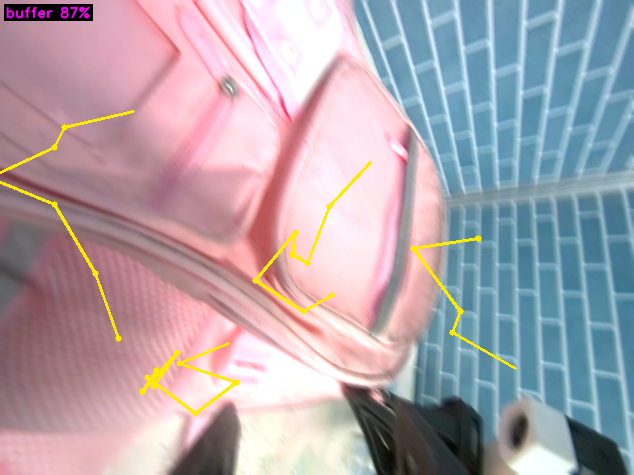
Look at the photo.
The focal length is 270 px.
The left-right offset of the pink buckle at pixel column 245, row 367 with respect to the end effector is 41 mm left.
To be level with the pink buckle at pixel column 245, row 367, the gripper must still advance 60 mm.
